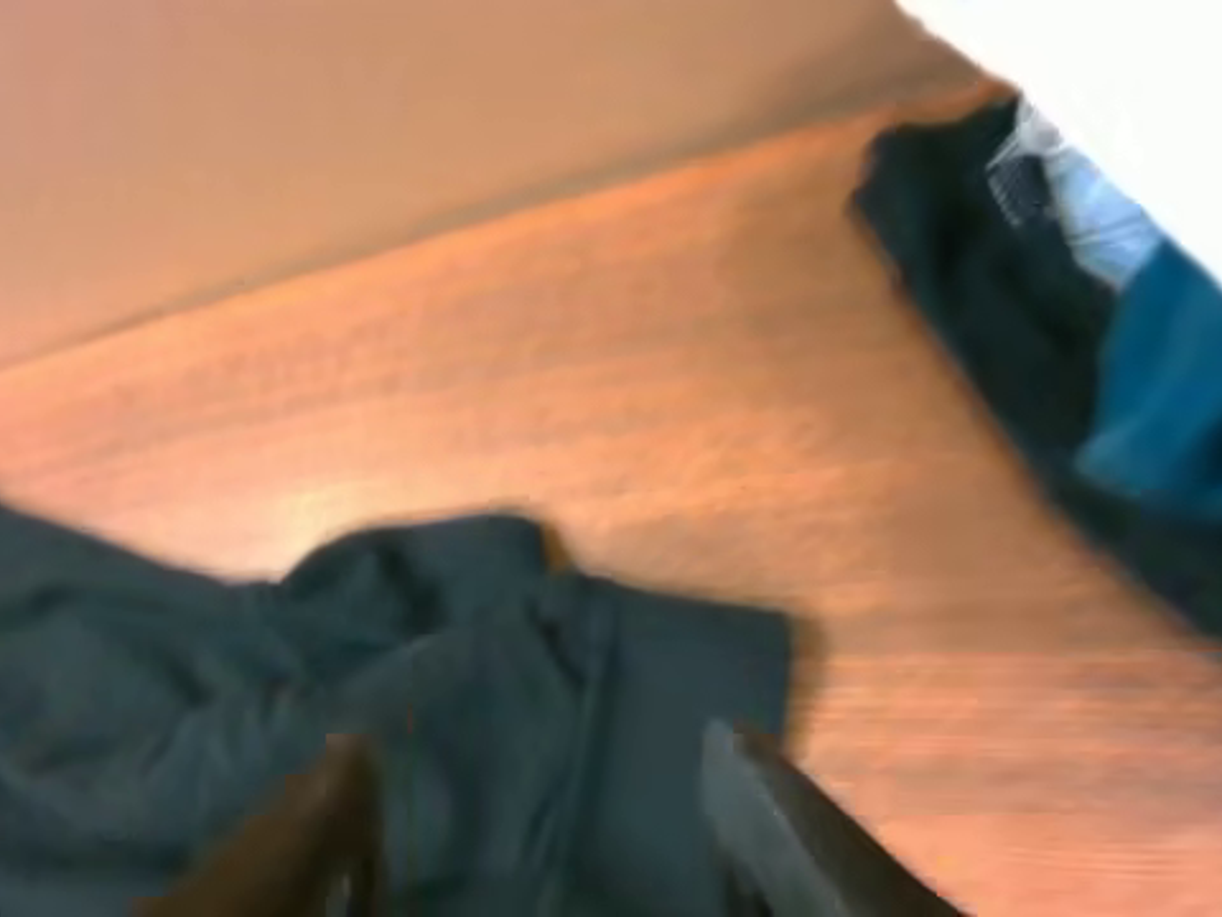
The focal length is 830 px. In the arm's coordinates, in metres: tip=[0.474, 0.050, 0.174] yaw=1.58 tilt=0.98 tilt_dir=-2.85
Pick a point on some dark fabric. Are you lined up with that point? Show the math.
Dark fabric: at (1213, 447)
Where the gripper would land if it went straight down: (797, 845)
Gap right in the picture ≈ 0.110 m
Gap up in the picture ≈ 0.074 m
Picture right, in the arm's axes = (cos(yaw), sin(yaw)) = (cos(1.58), sin(1.58)) = (-0.009, 1.000)
Picture up, in the arm's axes = (-sin(yaw), cos(yaw)) = (-1.000, -0.009)
Move = gap right × picture right + gap up × picture up = 0.110 × (-0.009, 1.000) + 0.074 × (-1.000, -0.009) = (-0.075, 0.109) m
Goal = tip + move = (0.474, 0.050) + (-0.075, 0.109) = (0.399, 0.159) m
Distance to move = √((-0.075)² + 0.109²) = 0.132 m
Lined up (within 0.02 m)? 0.132 ≥ 0.02, so no
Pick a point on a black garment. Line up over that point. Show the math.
Black garment: at (52, 701)
Where the gripper would land if it went straight down: (797, 845)
Gap right in the picture ≈ -0.347 m
Gap up in the picture ≈ 0.066 m
Picture right, in the arm's axes = (cos(yaw), sin(yaw)) = (cos(1.58), sin(1.58)) = (-0.009, 1.000)
Picture up, in the arm's axes = (-sin(yaw), cos(yaw)) = (-1.000, -0.009)
Move = gap right × picture right + gap up × picture up = -0.347 × (-0.009, 1.000) + 0.066 × (-1.000, -0.009) = (-0.063, -0.348) m
Goal = tip + move = (0.474, 0.050) + (-0.063, -0.348) = (0.411, -0.298) m
Distance to move = √((-0.063)² + (-0.348)²) = 0.354 m
Lined up before the move (within 0.02 m)? 0.354 ≥ 0.02, so no
